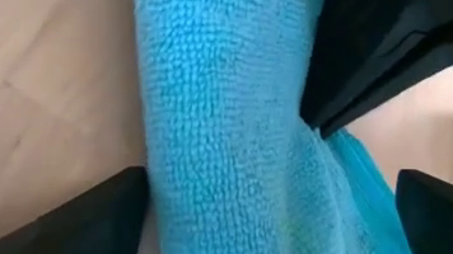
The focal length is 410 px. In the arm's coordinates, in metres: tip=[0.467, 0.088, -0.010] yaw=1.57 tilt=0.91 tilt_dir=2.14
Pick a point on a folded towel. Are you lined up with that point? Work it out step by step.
Folded towel: at (237, 123)
Where the gripper would land, going straight down: (262, 191)
Offset right in the picture ≈ -0.013 m
Offset up in the picture ≈ 0.017 m
Picture right, in the arm's axes = (cos(yaw), sin(yaw)) = (cos(1.57), sin(1.57)) = (0.001, 1.000)
Picture up, in the arm's axes = (-sin(yaw), cos(yaw)) = (-1.000, 0.001)
Move = offset right × picture right + offset up × picture up = -0.013 × (0.001, 1.000) + 0.017 × (-1.000, 0.001) = (-0.017, -0.013) m
Target = tip + move = (0.467, 0.088) + (-0.017, -0.013) = (0.450, 0.075) m
Distance to move = √((-0.017)² + (-0.013)²) = 0.021 m
Lined up (within 0.02 m)? 0.021 ≥ 0.02, so no
